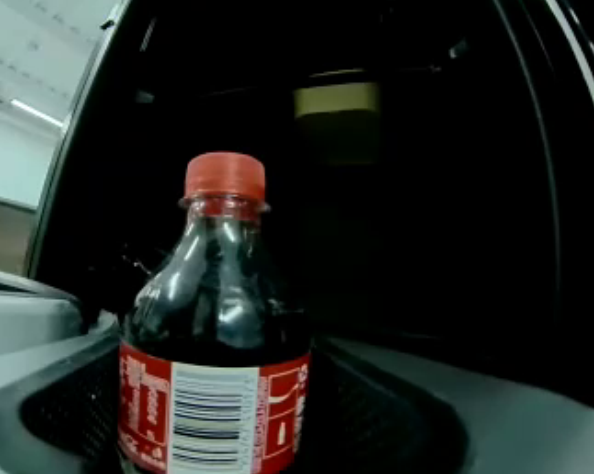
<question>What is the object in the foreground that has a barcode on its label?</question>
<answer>It is a plastic bottle of dark liquid.</answer>
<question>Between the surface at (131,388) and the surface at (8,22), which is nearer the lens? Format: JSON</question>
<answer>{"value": "surface at (131,388)"}</answer>
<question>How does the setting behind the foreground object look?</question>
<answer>It is mostly a very dark space, with a brighter indoor area at the upper left.</answer>
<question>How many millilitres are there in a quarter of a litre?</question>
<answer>There are 250 millilitres in a quarter of a litre.</answer>
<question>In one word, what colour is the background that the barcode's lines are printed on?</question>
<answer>White</answer>
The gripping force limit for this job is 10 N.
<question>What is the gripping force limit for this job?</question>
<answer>The gripping force limit is 10 N.</answer>
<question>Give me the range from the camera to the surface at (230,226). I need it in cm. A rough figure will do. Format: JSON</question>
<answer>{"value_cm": 8}</answer>
